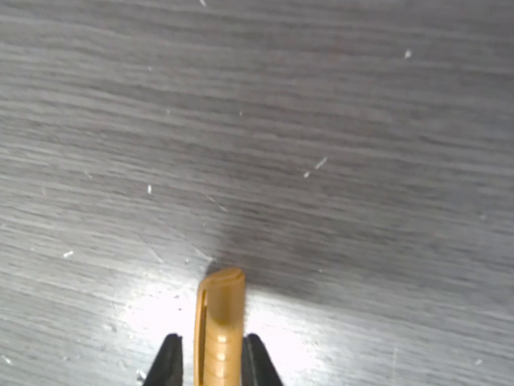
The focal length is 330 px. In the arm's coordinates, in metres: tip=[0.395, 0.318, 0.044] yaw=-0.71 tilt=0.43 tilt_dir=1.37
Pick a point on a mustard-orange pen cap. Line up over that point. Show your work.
Mustard-orange pen cap: pixel (220, 298)
Spot straight below the gripper: (216, 331)
Gap right in the image ~ 0.001 m
Gap up in the image ~ 0.008 m
Image right, in the arm's axes = (cos(yaw), sin(yaw)) = (cos(-0.71), sin(-0.71)) = (0.758, -0.652)
Image up, in the arm's axes = (-sin(yaw), cos(yaw)) = (0.652, 0.758)
Move = gap right * image right + gap up * image up = 0.001 * (0.758, -0.652) + 0.008 * (0.652, 0.758) = (0.006, 0.005) m
Goal = tip + move = (0.395, 0.318) + (0.006, 0.005) = (0.401, 0.323) m
Distance to move = sqrt(0.006**2 + 0.005**2) = 0.008 m
Lined up before the move (within 0.02 m)? 0.008 < 0.02, so yes
